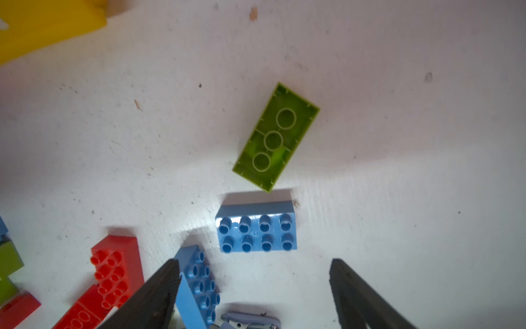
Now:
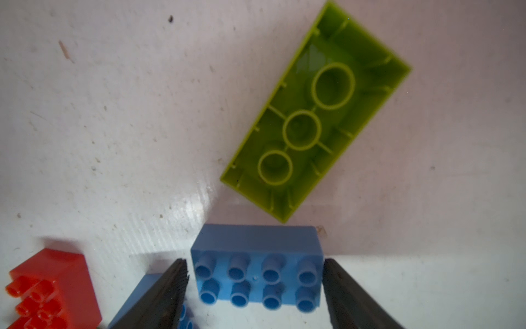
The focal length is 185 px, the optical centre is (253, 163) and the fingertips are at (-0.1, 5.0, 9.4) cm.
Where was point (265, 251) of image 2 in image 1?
[260, 214]
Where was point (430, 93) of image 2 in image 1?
[344, 116]
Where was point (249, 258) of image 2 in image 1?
[250, 220]
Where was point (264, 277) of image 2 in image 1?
[260, 229]
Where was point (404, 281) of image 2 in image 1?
[353, 233]
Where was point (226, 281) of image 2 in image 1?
[238, 237]
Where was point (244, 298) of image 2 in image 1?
[249, 246]
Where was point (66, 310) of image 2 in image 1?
[126, 276]
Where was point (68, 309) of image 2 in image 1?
[128, 276]
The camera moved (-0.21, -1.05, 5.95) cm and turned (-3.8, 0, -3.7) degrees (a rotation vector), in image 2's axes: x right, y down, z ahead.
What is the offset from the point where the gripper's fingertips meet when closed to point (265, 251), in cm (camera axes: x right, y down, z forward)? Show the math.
In image 1: (260, 214)
Lens distortion: small
Without the rotation = (260, 214) rotated by (3.8, 0, 3.7) degrees = (257, 201)
Disparity in y = 201 - 251 = -50 px
Pixels from centre = 201 - 163 = 38 px
Depth = (focal length · move down - pixels from centre · move ahead) / disparity = (185 · (-1.05) - 38 · 5.95) / (-50) = (-194.25 - 226.1) / (-50) = -420.35 / (-50) = 8.4 cm
Right of the camera ≈ 0.5 cm
Down from the camera ≈ 3.8 cm
From the fingertips = (right, down, depth) - fingertips = (0.5, 3.8, 8.4) - (-0.1, 5.0, 9.4) = (0.6, -1.2, -1.0) cm
If I closed now, would that point be between the fingertips? maybe
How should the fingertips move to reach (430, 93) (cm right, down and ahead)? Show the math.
In image 1: (344, 116)
Lens distortion: small
Without the rotation = (344, 116) rotated by (3.8, 0, 3.7) degrees = (349, 109)
Disparity in x = 349 - 430 = -81 px
Pixels from centre = 349 - 253 = 96 px
Depth = (focal length · move right - pixels from centre · move ahead) / disparity = (185 · (-0.21) - 96 · 5.95) / (-81) = (-38.85 - 571.2) / (-81) = -610.05 / (-81) = 7.5 cm
Right of the camera = (x - centre x) · depth / focal length = (430 - 253) · 7.5 / 185 = 7.2 cm
Down from the camera = (y - centre y) · depth / focal length = (93 - 163) · 7.5 / 185 = -2.8 cm
From the fingertips = (right, down, depth) - fingertips = (7.2, -2.8, 7.5) - (-0.1, 5.0, 9.4) = (7.3, -7.8, -1.9) cm
If I closed now, would that point be between the fingertips? no
